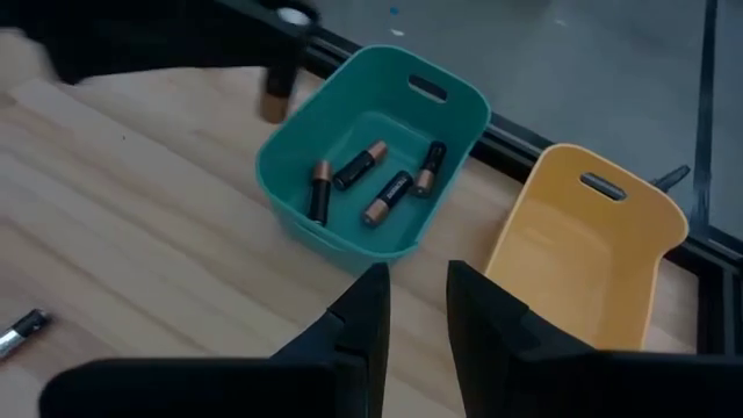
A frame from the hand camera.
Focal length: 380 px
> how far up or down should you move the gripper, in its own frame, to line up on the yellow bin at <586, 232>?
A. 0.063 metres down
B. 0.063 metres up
A.
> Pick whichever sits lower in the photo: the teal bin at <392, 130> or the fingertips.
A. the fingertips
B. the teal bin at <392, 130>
A.
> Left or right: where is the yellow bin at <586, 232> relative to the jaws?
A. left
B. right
B.
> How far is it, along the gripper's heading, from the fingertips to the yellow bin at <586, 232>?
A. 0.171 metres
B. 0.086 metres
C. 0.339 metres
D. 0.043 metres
A.
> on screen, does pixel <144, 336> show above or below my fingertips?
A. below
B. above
A.
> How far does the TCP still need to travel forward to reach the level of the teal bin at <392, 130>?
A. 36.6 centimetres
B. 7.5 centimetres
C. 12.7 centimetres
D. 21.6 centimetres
D.
